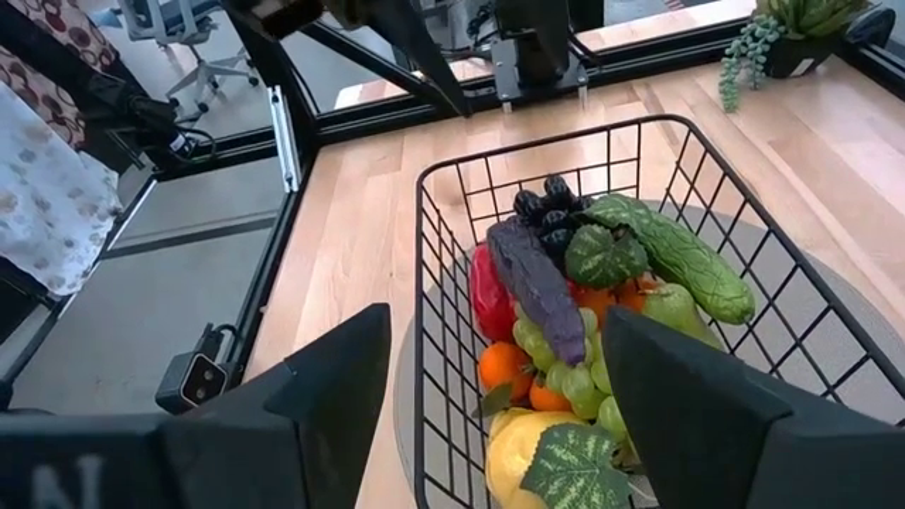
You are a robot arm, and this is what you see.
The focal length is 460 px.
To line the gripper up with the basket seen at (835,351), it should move 271mm right and 129mm down.
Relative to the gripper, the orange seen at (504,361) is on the right.
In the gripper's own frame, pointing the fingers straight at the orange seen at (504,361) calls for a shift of 29mm right and 138mm down.
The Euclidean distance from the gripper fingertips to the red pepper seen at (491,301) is 248mm.
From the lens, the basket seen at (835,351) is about 331mm away.
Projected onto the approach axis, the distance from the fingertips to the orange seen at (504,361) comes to 192mm.
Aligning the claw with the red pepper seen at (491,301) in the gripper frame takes 21mm right and 105mm down.
